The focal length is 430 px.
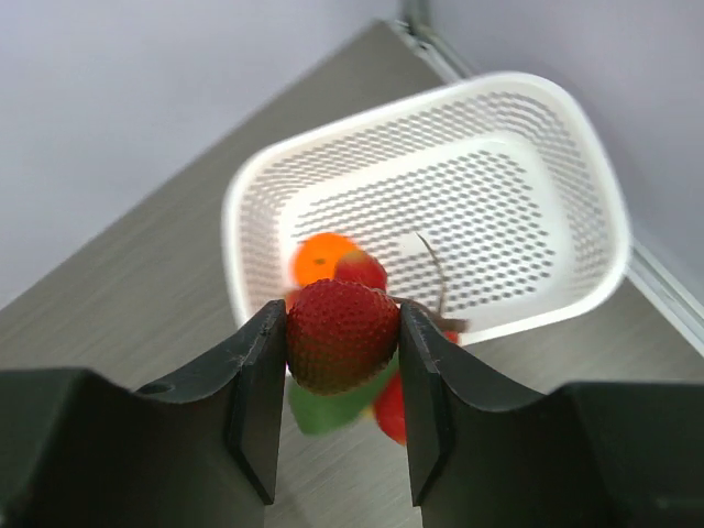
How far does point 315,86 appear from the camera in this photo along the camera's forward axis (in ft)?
1.86

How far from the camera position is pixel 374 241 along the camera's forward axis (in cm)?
49.3

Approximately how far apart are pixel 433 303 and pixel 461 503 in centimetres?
39.5

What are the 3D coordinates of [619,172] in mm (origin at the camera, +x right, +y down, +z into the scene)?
(265, -91, 425)

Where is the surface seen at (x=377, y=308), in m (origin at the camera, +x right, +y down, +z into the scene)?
(0.008, 0.015, 0.140)

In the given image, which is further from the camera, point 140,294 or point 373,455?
point 140,294

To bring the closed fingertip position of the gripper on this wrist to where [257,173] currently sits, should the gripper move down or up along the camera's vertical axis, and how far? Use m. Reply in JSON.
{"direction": "up", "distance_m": 0.114}

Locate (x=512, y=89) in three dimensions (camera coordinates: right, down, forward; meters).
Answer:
(0.157, -0.172, 0.424)

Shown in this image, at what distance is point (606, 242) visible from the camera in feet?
1.22

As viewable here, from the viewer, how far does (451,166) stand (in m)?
0.49

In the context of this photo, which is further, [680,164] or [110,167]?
[110,167]

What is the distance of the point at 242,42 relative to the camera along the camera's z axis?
18.85 inches

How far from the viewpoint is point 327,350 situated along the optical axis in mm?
131

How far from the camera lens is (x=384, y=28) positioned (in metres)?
0.57

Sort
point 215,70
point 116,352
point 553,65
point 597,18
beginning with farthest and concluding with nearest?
point 116,352 > point 215,70 > point 553,65 > point 597,18

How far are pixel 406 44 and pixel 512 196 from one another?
0.25 m

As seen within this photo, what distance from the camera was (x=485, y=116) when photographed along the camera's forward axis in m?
0.46

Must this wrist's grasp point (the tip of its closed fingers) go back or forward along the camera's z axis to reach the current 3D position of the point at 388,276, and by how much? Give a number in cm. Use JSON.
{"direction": "forward", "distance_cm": 32.9}

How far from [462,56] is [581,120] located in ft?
0.76

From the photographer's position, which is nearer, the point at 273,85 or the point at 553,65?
the point at 553,65

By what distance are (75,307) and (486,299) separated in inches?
20.57

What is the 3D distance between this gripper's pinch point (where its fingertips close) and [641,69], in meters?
0.33

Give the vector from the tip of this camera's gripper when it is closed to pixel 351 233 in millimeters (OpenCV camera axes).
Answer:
(0, -52, 352)

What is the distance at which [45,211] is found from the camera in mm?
507

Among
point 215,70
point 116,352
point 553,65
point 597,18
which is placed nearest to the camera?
point 597,18

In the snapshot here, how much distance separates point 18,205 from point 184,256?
18.5cm

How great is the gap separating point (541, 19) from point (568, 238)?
0.680ft
